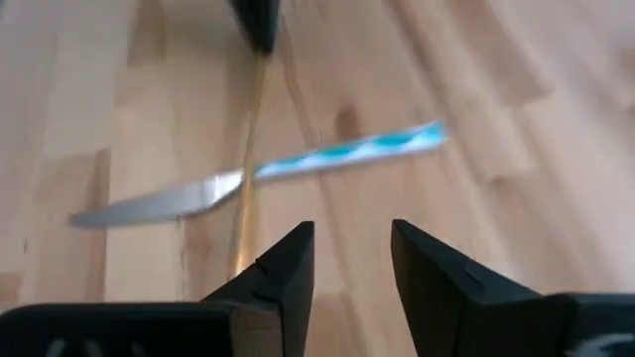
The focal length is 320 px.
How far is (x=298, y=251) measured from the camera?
79mm

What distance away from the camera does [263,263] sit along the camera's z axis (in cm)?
7.3

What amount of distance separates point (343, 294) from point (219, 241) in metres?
0.076

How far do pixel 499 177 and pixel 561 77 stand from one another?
0.341ft

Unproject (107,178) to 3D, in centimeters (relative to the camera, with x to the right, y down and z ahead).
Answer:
(-13.5, -0.1, 20.2)

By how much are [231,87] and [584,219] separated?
24.3 cm

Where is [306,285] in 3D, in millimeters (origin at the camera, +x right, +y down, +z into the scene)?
(-4, 27, 81)

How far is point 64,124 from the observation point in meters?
0.219

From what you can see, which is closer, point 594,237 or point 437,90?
point 594,237

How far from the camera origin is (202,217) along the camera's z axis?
0.191 metres

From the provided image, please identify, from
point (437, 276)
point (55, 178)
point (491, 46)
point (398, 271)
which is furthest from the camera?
point (491, 46)

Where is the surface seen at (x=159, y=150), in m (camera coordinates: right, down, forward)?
(-0.107, -0.019, 0.210)

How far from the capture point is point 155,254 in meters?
0.182

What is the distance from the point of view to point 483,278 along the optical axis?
0.215 ft

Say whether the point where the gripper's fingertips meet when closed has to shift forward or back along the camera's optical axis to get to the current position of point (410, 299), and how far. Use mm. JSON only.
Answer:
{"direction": "back", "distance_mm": 22}

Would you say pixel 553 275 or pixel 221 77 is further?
pixel 221 77

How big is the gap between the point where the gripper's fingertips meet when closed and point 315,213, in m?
0.084

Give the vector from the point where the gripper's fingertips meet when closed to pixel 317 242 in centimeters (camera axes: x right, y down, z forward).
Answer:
(-1.4, 1.7, 7.6)

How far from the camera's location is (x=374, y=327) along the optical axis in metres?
0.166

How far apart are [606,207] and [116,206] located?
0.973ft

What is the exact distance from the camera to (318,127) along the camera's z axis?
0.714ft

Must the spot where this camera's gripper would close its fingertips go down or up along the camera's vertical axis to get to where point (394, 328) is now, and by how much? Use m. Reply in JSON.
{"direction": "down", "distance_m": 0.058}

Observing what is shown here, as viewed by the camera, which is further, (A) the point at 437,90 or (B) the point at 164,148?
(A) the point at 437,90

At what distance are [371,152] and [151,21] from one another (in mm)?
212

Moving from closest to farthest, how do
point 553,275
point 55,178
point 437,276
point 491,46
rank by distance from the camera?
point 437,276 < point 553,275 < point 55,178 < point 491,46

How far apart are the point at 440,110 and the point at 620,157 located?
0.388 ft

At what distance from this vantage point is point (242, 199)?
0.196m
